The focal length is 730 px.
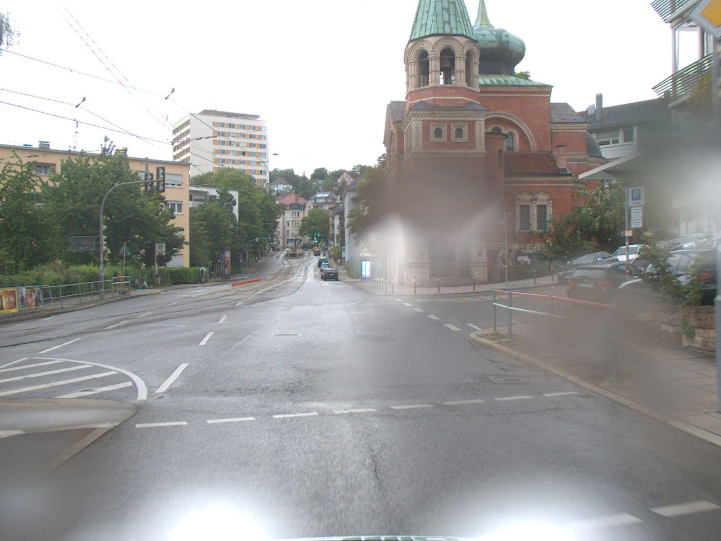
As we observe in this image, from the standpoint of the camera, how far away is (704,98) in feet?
52.6

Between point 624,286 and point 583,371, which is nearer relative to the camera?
point 583,371

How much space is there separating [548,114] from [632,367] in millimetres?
46380

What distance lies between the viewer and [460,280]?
1763 inches

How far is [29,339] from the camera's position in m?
16.8

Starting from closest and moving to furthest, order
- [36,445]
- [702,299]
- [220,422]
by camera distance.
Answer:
[36,445]
[220,422]
[702,299]

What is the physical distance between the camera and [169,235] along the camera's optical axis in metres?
65.6

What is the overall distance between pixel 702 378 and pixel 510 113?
153 ft

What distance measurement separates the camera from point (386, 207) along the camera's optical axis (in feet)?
221

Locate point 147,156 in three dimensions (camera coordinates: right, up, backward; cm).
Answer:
(-1952, 996, -6670)

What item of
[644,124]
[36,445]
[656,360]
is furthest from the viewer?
[644,124]

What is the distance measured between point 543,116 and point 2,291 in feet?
131

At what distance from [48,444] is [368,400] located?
356cm

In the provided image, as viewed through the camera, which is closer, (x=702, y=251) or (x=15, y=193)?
(x=702, y=251)

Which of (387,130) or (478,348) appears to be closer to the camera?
(478,348)

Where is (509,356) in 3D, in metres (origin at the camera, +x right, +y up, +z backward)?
(2.58, -1.42, -12.57)

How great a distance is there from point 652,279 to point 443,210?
119 ft

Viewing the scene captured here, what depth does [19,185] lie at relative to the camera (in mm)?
56992

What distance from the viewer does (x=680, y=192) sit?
2374 centimetres

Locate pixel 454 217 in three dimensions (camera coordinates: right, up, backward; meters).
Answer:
(6.39, 3.41, -49.42)

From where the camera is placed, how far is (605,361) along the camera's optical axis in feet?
36.1

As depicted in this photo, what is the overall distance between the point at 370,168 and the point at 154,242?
21.6 metres

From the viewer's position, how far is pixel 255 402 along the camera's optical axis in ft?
27.3
